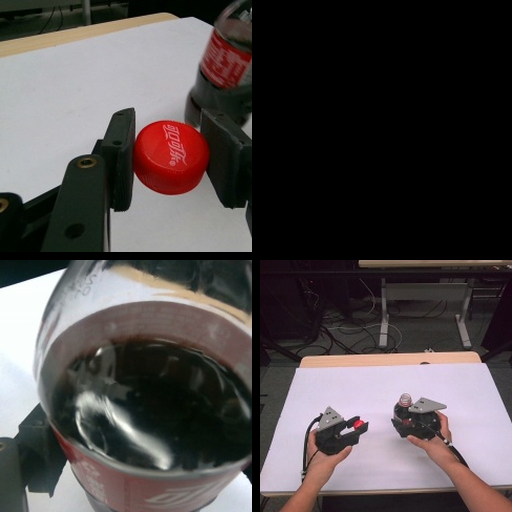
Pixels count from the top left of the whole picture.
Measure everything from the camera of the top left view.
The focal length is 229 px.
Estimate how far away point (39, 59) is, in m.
0.39
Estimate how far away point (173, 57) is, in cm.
45.1
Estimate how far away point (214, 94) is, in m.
0.18
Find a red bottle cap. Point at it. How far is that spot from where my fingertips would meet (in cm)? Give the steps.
Where the fingertips would meet: at (172, 130), depth ≈ 11.2 cm
Red bottle cap: at (170, 155), depth ≈ 9.1 cm
Ahead = object depth − fingertip depth = 9.1 − 11.2 = -2.1 cm
Right of the fingertips ≈ -0.3 cm
Down from the fingertips ≈ 1.0 cm
Total distance = √(ahead² + right² + down²) = √((-2.1)² + (-0.3)² + 1.0²) = 2.3 cm
